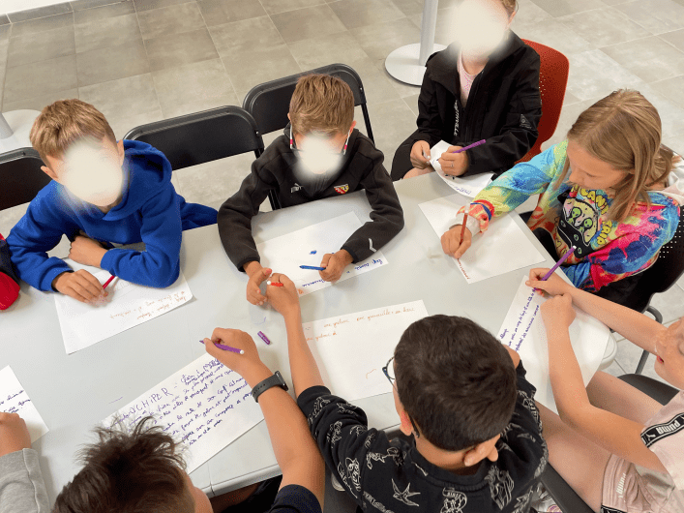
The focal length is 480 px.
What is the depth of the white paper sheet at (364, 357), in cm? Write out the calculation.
Edges: (305, 338), (428, 313)
Real span ≈ 27.4 cm
Apparent span = √((428 − 305)² + (338 − 313)²) = 126 px
Depth = focal length × real span ÷ apparent span = 480 × 27.4 ÷ 126 = 104.4 cm
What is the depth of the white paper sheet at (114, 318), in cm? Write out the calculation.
Edges: (60, 326), (191, 291)
Real span ≈ 32.1 cm
Apparent span = √((191 − 60)² + (326 − 291)²) = 136 px
Depth = focal length × real span ÷ apparent span = 480 × 32.1 ÷ 136 = 113.3 cm
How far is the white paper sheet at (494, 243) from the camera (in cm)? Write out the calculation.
Edges: (419, 204), (544, 260)
Real span ≈ 35.5 cm
Apparent span = √((544 − 419)² + (260 − 204)²) = 137 px
Depth = focal length × real span ÷ apparent span = 480 × 35.5 ÷ 137 = 124.4 cm
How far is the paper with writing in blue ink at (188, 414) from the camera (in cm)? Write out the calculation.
Edges: (105, 426), (210, 355)
Real span ≈ 25.6 cm
Apparent span = √((210 − 105)² + (426 − 355)²) = 127 px
Depth = focal length × real span ÷ apparent span = 480 × 25.6 ÷ 127 = 96.8 cm
